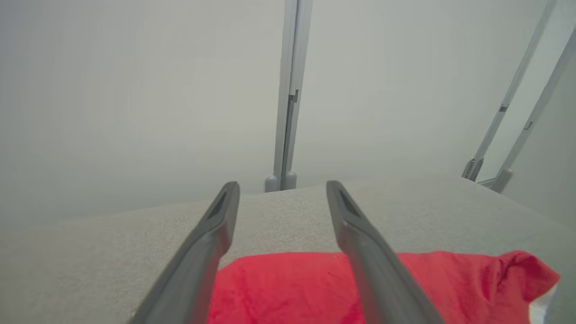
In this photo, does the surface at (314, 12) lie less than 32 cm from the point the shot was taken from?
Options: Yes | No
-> No
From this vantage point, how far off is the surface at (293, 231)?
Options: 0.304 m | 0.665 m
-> 0.304 m
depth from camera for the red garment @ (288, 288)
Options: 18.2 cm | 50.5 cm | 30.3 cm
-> 18.2 cm
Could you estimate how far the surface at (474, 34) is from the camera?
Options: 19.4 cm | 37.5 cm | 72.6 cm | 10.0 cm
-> 72.6 cm
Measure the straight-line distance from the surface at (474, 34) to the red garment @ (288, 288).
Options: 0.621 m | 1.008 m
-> 1.008 m
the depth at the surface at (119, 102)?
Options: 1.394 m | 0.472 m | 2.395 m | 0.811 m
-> 0.472 m
